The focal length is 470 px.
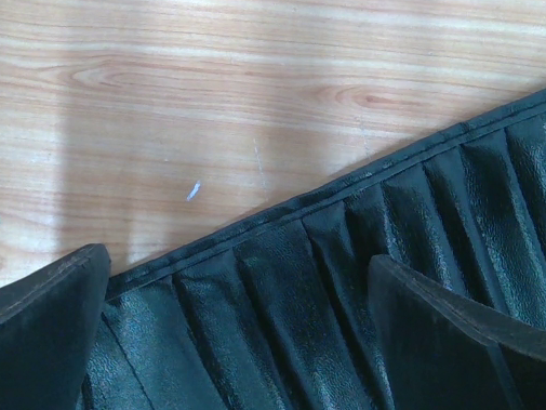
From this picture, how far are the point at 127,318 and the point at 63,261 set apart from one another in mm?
37

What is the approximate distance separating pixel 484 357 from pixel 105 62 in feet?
0.417

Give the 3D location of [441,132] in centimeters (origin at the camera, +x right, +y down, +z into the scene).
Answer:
(5.4, -2.3, 15.4)

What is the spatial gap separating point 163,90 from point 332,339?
9.7 cm

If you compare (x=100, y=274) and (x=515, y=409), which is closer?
(x=515, y=409)

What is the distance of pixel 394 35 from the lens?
0.151 metres

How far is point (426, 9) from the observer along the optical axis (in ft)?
0.497

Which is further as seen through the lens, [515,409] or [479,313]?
[479,313]

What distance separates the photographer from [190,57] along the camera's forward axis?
0.144 meters

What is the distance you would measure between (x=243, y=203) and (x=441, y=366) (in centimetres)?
7.9

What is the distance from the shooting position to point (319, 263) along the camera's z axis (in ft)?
0.503

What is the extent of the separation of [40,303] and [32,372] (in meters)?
0.014

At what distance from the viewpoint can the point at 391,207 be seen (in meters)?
0.154

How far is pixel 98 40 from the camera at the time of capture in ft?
0.459

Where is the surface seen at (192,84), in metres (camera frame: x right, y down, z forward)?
(-0.025, -0.038, 0.145)

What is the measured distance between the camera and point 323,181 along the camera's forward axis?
155 millimetres

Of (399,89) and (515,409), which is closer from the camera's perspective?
(515,409)

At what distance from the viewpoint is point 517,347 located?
0.078 metres

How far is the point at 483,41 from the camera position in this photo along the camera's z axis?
15.5 centimetres

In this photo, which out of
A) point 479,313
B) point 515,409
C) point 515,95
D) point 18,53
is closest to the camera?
point 515,409

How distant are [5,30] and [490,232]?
16.6 cm

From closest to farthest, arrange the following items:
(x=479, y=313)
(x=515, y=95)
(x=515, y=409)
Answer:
(x=515, y=409)
(x=479, y=313)
(x=515, y=95)

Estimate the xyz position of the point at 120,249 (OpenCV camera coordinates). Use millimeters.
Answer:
(-50, 15, 150)
